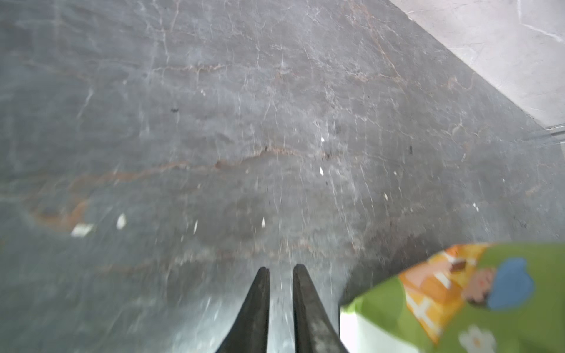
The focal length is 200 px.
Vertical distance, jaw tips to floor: 3.0 centimeters.
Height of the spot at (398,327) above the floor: 3.2 centimeters.
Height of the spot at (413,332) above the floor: 4.0 centimeters.
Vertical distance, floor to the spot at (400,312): 3.0 centimeters.
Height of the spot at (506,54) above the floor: 2.5 centimeters.
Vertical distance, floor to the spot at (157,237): 0.0 centimeters.
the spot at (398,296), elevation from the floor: 2.6 centimeters.
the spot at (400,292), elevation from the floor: 2.6 centimeters.
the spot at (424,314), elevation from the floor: 4.0 centimeters.
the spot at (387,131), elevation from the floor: 0.0 centimeters.
